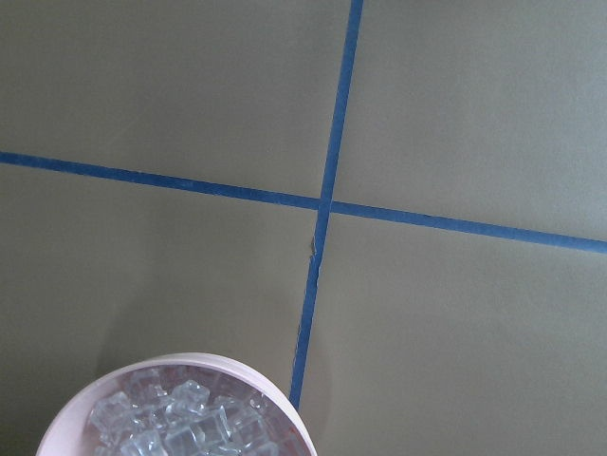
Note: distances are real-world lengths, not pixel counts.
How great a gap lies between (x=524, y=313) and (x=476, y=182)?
121 millimetres

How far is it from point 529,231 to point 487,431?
7.07 inches

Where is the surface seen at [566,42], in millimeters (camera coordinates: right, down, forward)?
(223, -157, 372)

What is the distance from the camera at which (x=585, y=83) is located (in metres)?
0.37

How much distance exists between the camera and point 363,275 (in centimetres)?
38.3

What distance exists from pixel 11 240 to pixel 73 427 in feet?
0.57

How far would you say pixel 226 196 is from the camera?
0.38 metres

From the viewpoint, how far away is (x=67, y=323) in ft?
1.28

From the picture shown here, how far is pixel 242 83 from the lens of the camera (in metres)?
0.38

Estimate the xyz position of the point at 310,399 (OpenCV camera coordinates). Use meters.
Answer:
(0.005, 0.152, 0.387)

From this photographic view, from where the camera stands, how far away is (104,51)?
0.38 m

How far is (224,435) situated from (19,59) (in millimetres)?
359

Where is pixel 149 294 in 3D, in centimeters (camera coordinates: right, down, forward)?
(-13.7, 6.0, 38.7)

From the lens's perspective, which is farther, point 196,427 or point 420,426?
point 420,426

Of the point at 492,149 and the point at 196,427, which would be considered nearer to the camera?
the point at 196,427

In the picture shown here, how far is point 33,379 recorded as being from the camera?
1.284ft

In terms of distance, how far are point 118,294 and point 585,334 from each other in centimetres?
41.1

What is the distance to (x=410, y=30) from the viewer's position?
0.37 meters

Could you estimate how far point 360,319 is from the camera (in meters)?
0.38

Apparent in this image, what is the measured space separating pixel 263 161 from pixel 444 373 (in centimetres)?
24.4
